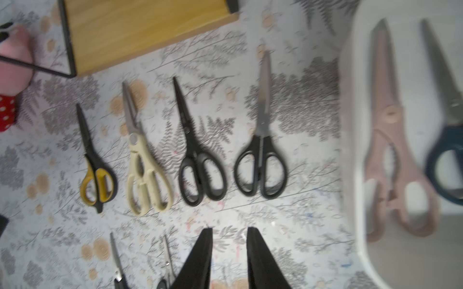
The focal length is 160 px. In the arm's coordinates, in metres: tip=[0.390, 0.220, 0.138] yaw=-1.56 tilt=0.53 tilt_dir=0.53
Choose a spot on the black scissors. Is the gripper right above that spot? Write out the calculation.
Black scissors: at (196, 155)
Going straight down, the gripper lands at: (254, 186)
Offset right in the picture ≈ -0.082 m
Offset up in the picture ≈ 0.034 m
Picture right, in the arm's axes = (cos(yaw), sin(yaw)) = (cos(-1.56), sin(-1.56)) = (0.011, -1.000)
Picture up, in the arm's axes = (-sin(yaw), cos(yaw)) = (1.000, 0.011)
Move = offset right · picture right + offset up · picture up = -0.082 · (0.011, -1.000) + 0.034 · (1.000, 0.011) = (0.033, 0.082) m
New position = tip + move = (0.390, 0.220) + (0.033, 0.082) = (0.423, 0.302) m
Length of the move = √(0.033² + 0.082²) = 0.088 m
Lined up (within 0.02 m)? 0.088 ≥ 0.02, so no
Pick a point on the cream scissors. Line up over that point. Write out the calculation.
Cream scissors: at (147, 183)
Going straight down, the gripper lands at: (254, 186)
Offset right in the picture ≈ -0.163 m
Offset up in the picture ≈ -0.007 m
Picture right, in the arm's axes = (cos(yaw), sin(yaw)) = (cos(-1.56), sin(-1.56)) = (0.011, -1.000)
Picture up, in the arm's axes = (-sin(yaw), cos(yaw)) = (1.000, 0.011)
Move = offset right · picture right + offset up · picture up = -0.163 · (0.011, -1.000) + (-0.007) · (1.000, 0.011) = (-0.009, 0.163) m
New position = tip + move = (0.390, 0.220) + (-0.009, 0.163) = (0.381, 0.383) m
Length of the move = √((-0.009)² + 0.163²) = 0.163 m
Lined up already (within 0.02 m)? 0.163 ≥ 0.02, so no
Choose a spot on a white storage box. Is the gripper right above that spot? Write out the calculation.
White storage box: at (407, 261)
Going straight down, the gripper lands at: (254, 186)
Offset right in the picture ≈ 0.161 m
Offset up in the picture ≈ -0.066 m
Picture right, in the arm's axes = (cos(yaw), sin(yaw)) = (cos(-1.56), sin(-1.56)) = (0.011, -1.000)
Picture up, in the arm's axes = (-sin(yaw), cos(yaw)) = (1.000, 0.011)
Move = offset right · picture right + offset up · picture up = 0.161 · (0.011, -1.000) + (-0.066) · (1.000, 0.011) = (-0.064, -0.162) m
New position = tip + move = (0.390, 0.220) + (-0.064, -0.162) = (0.326, 0.058) m
Length of the move = √((-0.064)² + (-0.162)²) = 0.174 m
Lined up (within 0.02 m)? 0.174 ≥ 0.02, so no
